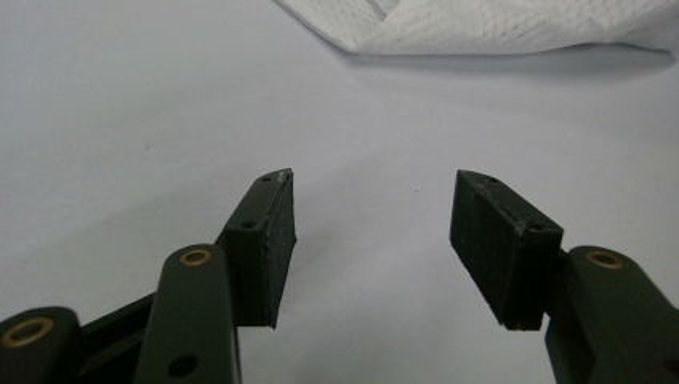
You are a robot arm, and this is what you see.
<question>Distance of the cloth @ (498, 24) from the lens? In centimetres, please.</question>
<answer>Roughly 20.1 centimetres from the viewpoint.</answer>
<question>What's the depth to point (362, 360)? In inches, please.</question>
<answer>About 5.0 inches from the camera.</answer>
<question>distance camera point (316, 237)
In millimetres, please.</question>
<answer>Its depth is about 141 millimetres.</answer>
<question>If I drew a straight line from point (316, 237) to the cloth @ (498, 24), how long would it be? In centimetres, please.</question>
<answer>Around 16.6 centimetres, point to point.</answer>
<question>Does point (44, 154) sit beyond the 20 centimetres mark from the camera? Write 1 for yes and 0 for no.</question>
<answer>0</answer>
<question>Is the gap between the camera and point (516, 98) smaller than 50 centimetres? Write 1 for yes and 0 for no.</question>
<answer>1</answer>
